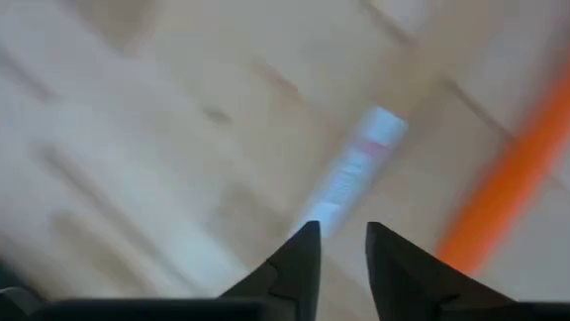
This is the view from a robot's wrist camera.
1. From the wrist camera, does the wooden handle at pixel (493, 209) show up left or right of the gripper?
Right
2. How far away from the viewer does the wooden handle at pixel (493, 209) sit?
129 mm
